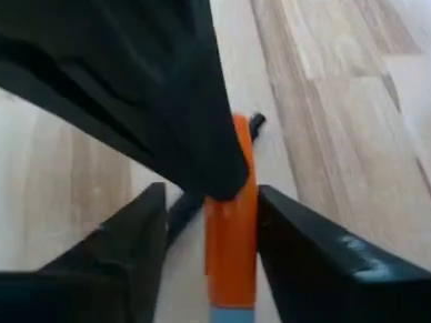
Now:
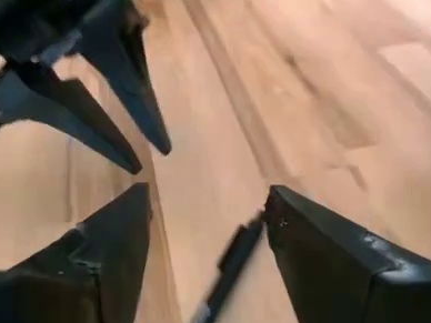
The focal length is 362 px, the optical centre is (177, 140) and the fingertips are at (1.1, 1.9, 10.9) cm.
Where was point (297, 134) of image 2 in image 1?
[322, 28]
